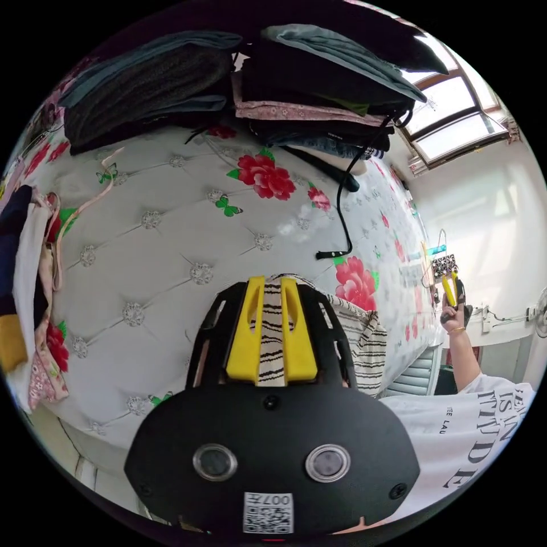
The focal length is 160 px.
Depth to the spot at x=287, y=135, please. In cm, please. roughly 30.7 cm
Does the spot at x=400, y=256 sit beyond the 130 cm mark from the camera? no
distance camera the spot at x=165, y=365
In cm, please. roughly 18.3 cm
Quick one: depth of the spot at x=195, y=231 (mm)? roughly 245 mm
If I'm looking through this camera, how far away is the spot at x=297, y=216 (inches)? roughly 14.3 in
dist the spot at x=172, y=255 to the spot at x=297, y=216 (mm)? roughly 279 mm
